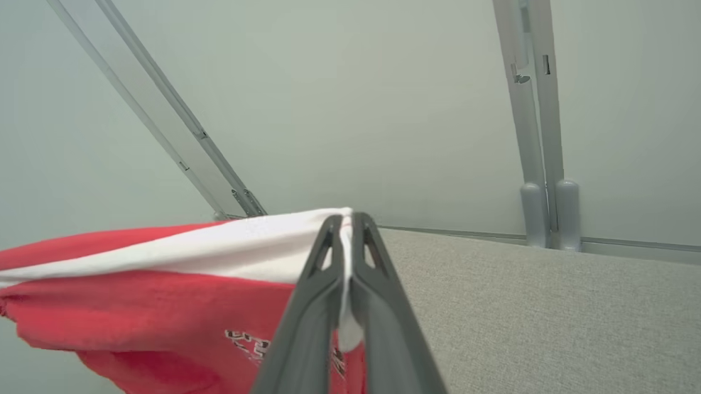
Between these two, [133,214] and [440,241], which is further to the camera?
[133,214]

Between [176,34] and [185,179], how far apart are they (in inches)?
17.22

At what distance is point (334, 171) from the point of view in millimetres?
956

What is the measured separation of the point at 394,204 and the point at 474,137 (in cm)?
29.6

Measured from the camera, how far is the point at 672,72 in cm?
48.8

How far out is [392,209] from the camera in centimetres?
94.1

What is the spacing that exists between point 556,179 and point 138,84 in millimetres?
1132

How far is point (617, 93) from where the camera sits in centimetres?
54.0

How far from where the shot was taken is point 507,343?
0.377 metres

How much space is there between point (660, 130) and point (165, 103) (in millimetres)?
1196

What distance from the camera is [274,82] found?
846 mm

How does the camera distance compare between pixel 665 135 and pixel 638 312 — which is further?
pixel 665 135

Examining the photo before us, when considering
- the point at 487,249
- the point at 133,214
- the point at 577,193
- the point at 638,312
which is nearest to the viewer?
the point at 638,312

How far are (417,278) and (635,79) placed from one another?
1.419 ft

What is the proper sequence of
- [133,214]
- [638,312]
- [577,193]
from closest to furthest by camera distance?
1. [638,312]
2. [577,193]
3. [133,214]

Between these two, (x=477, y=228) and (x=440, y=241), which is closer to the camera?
(x=440, y=241)

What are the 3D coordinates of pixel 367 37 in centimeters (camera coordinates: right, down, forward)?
(3.1, -30.1, 65.9)

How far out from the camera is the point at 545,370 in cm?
34.3

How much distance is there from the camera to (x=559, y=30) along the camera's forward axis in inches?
20.46

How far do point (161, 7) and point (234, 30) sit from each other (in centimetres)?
22.9

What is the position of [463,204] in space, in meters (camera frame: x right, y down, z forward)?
(0.261, 0.019, 0.827)

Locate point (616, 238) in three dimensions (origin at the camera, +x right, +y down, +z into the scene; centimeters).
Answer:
(53.6, 8.3, 71.6)

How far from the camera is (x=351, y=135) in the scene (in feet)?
2.765
